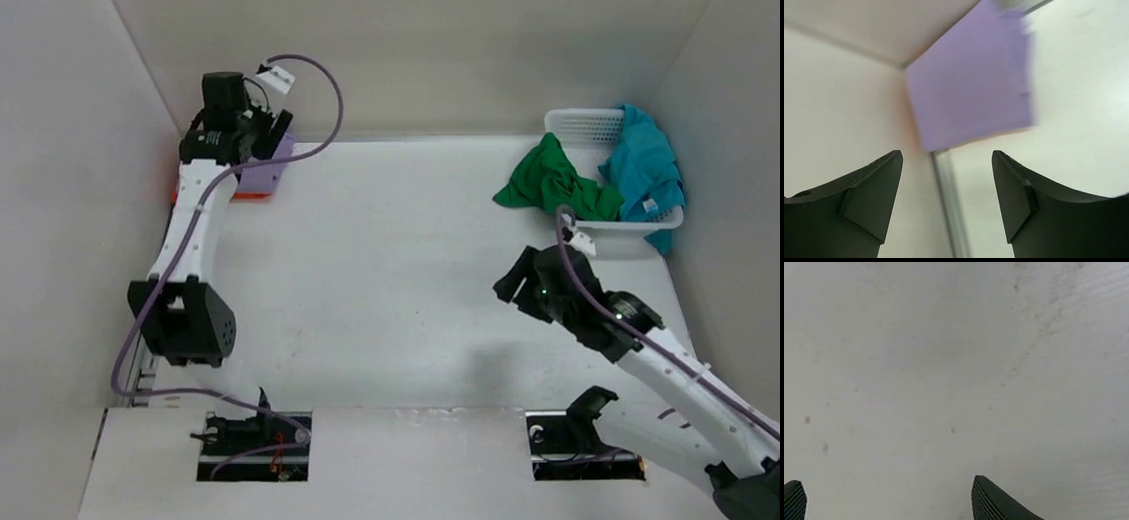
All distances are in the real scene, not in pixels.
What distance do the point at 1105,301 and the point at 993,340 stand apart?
0.07 metres

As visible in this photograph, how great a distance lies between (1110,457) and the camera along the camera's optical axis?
0.26 meters

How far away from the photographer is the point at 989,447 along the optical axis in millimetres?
287

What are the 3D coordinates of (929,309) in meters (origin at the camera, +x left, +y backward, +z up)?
(0.019, -0.293, 0.053)

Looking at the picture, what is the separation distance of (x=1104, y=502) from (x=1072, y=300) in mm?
119

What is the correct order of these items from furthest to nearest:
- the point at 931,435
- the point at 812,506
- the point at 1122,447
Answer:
the point at 812,506
the point at 931,435
the point at 1122,447

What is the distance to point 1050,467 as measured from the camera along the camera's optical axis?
0.900 ft

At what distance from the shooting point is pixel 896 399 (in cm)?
30.7

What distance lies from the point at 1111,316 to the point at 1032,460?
9.5cm

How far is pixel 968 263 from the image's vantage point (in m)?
0.28

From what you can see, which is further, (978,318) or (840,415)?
(840,415)

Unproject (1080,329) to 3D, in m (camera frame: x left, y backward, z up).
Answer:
(-0.069, -0.262, 0.034)

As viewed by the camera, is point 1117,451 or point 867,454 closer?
point 1117,451

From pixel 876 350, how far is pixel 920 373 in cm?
3.8

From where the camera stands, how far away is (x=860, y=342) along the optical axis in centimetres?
31.3

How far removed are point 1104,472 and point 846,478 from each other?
18.3 centimetres

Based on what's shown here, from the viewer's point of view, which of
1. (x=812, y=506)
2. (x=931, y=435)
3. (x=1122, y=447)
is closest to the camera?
(x=1122, y=447)

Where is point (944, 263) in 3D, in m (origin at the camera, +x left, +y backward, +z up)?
(0.008, -0.287, 0.080)

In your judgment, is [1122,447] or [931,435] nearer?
[1122,447]

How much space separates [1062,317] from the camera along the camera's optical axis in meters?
0.27

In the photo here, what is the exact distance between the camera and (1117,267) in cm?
25.4

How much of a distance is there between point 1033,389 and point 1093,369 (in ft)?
0.11

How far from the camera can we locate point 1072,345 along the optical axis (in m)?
0.27
